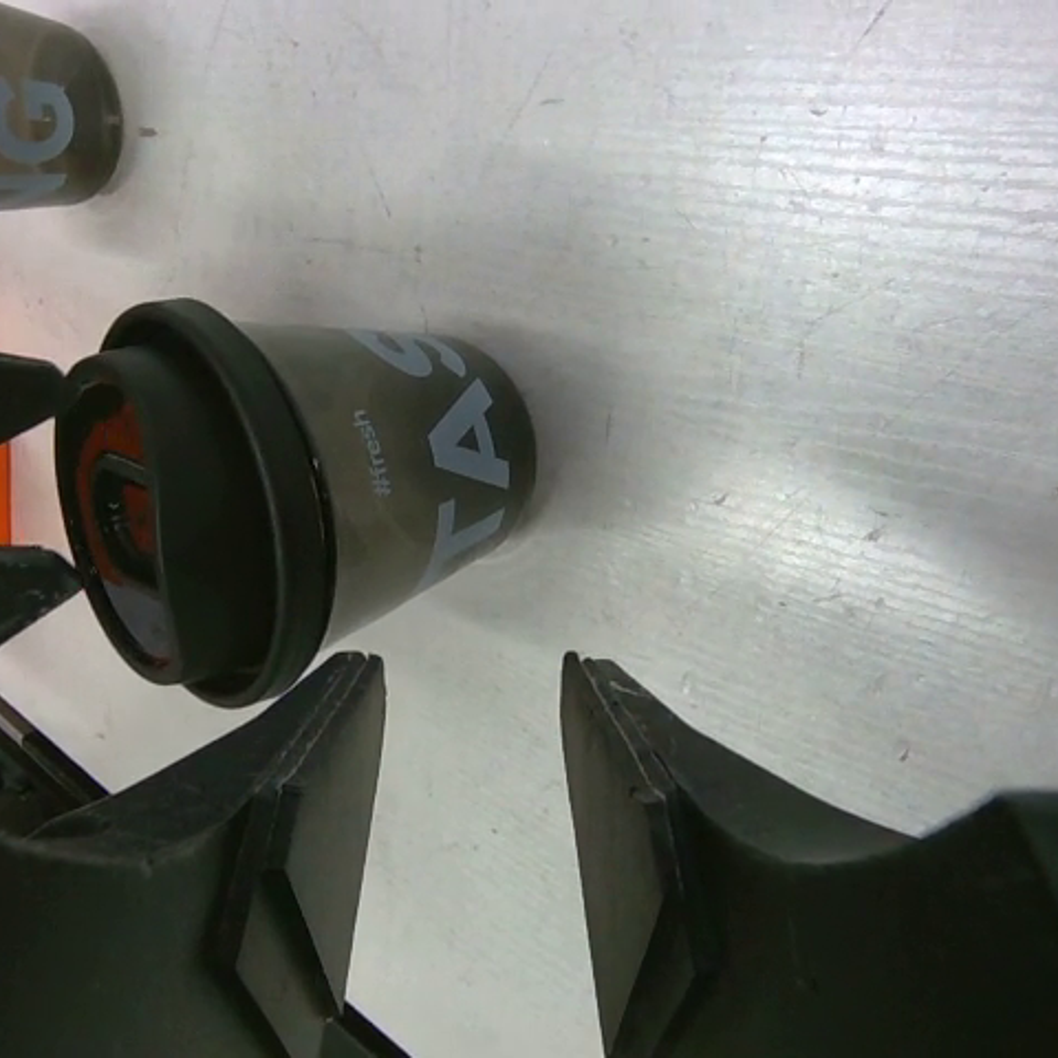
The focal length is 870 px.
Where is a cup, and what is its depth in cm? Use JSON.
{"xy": [270, 486], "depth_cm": 15.6}
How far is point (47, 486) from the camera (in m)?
0.446
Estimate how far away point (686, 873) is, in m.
0.067
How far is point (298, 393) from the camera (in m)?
0.166
